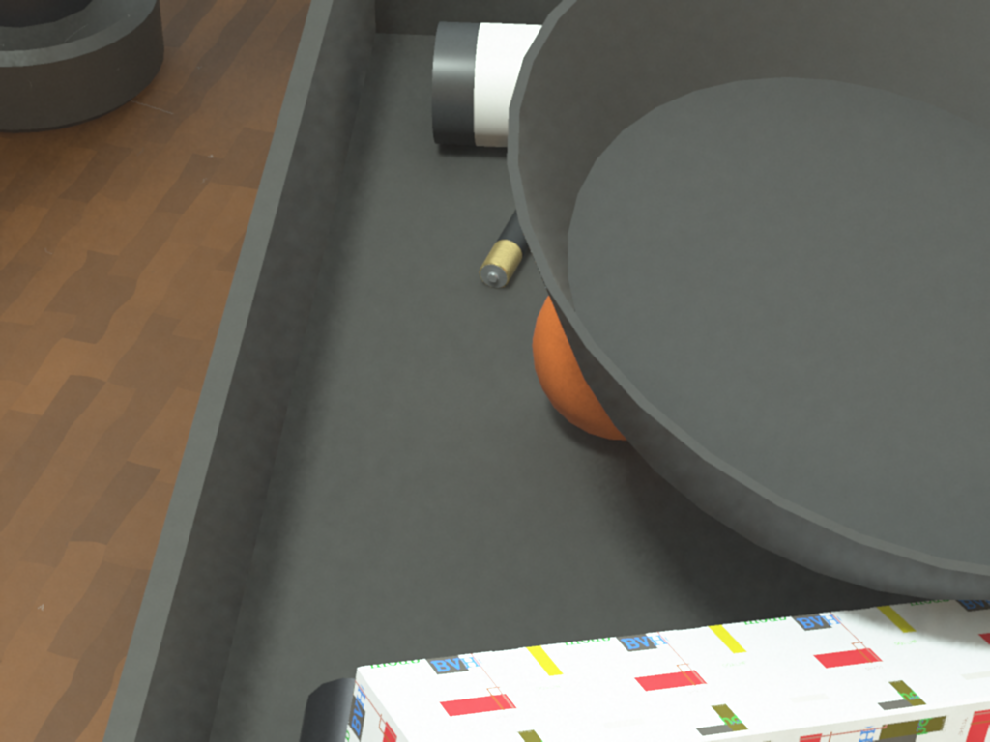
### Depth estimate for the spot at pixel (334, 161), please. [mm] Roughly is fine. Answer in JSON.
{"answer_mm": 841}

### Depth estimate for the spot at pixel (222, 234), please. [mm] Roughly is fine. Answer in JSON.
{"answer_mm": 839}

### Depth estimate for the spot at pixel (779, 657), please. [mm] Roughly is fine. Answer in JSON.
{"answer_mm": 588}

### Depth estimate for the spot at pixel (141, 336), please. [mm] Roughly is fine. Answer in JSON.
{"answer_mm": 793}

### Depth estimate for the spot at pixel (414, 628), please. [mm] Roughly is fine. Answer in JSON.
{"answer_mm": 682}

